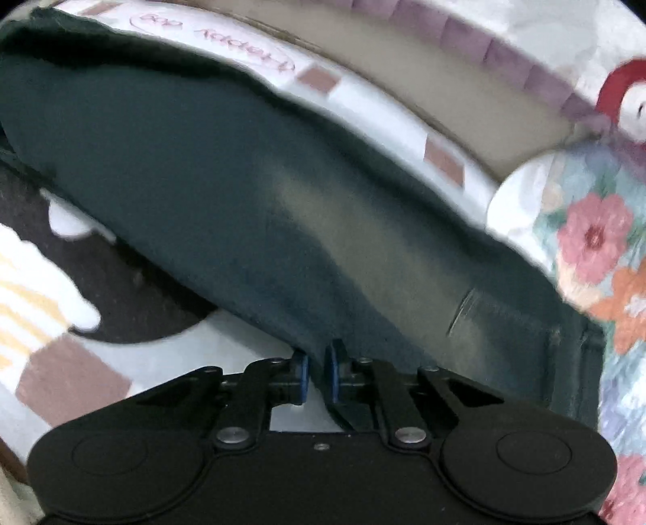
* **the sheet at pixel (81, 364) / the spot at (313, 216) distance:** 17.5 cm
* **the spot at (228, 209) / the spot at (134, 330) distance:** 8.9 cm
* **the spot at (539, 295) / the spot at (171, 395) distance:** 35.6 cm
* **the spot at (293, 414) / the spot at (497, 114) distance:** 45.3 cm
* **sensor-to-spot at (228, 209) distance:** 16.7 cm
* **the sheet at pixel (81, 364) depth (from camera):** 12.1 cm
